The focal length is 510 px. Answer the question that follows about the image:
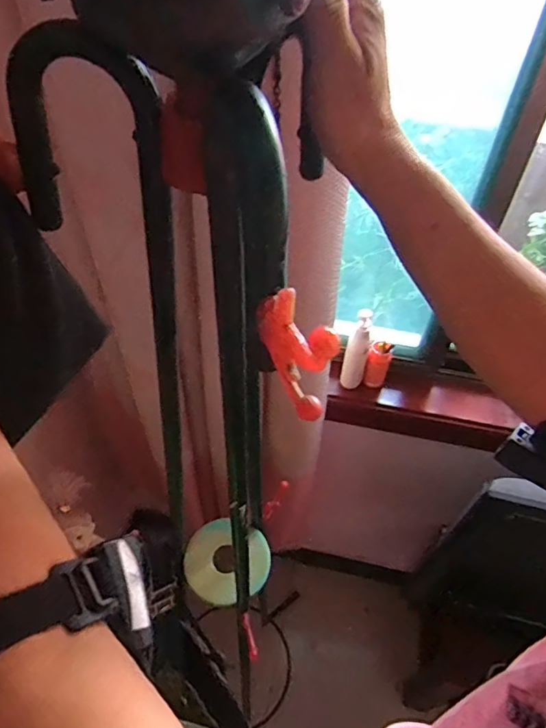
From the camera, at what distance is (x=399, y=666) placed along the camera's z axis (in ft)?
5.70

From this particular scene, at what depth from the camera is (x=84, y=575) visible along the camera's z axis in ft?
0.89

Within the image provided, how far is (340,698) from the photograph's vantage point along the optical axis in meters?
1.67

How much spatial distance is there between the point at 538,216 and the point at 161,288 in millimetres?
1217

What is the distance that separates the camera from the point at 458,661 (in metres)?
1.42

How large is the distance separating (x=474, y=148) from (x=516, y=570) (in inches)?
40.75

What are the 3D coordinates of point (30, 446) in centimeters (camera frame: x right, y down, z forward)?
(-46.6, 15.8, 96.8)

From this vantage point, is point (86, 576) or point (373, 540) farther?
point (373, 540)

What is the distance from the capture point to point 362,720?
5.360 feet

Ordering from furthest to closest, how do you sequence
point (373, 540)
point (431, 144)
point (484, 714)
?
point (373, 540)
point (431, 144)
point (484, 714)

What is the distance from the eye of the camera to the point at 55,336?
0.38 m

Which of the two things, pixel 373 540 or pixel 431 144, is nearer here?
pixel 431 144

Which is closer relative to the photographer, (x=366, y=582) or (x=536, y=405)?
(x=536, y=405)

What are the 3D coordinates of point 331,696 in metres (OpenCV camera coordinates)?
(0.194, 1.108, 1.676)

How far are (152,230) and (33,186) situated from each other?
7.8 cm

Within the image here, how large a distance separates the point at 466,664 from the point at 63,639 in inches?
58.50

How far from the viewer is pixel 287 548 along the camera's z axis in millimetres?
1859

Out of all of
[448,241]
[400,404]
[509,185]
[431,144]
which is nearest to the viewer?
[448,241]

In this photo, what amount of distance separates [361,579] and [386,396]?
3.407ft

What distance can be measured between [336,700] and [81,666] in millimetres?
1762

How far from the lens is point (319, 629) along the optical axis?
5.930 feet

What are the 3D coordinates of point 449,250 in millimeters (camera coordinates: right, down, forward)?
(107, -68, 308)

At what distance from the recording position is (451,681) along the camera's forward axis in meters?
1.46
